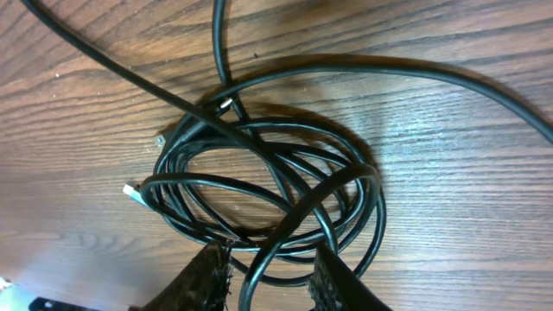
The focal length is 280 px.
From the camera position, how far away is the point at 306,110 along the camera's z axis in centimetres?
13.1

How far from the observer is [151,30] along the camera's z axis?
12.7 cm

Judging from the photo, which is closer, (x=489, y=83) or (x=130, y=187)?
(x=489, y=83)

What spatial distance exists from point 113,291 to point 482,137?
1.686ft

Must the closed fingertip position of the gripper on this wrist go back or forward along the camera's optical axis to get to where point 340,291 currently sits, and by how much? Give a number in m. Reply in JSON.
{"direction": "back", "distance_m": 0.031}

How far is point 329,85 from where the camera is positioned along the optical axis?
0.120 metres

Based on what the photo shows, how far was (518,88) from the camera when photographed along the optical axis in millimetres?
100

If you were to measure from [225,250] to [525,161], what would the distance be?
127 millimetres

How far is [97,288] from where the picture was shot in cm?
45.1

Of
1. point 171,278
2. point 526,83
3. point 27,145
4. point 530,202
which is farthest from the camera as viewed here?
point 171,278

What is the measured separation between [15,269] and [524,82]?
2.518ft

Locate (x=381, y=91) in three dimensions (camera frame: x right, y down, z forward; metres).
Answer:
(0.044, -0.026, 0.115)

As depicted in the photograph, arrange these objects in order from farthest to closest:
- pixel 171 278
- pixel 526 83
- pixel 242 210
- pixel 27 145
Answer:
pixel 171 278, pixel 27 145, pixel 242 210, pixel 526 83

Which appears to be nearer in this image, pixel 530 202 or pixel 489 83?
pixel 489 83

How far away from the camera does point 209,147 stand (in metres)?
0.153

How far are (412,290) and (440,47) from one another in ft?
0.574

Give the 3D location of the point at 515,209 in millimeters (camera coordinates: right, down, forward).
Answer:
(115, 26, 133)

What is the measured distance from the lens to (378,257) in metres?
0.186

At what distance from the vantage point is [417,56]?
0.103m

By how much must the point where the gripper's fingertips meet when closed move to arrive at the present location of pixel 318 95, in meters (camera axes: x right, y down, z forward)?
(0.020, -0.061, 0.030)

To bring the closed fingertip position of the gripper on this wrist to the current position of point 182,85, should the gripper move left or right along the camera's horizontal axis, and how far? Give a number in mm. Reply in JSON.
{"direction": "left", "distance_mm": 46}

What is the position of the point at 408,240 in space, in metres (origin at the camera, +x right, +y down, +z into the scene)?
(0.081, 0.052, 0.168)

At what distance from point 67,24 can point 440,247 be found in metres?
0.235

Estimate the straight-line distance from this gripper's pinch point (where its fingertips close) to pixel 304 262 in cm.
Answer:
11.9

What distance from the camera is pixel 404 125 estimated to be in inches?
4.80

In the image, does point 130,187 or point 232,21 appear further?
point 130,187

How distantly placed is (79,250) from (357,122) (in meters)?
0.392
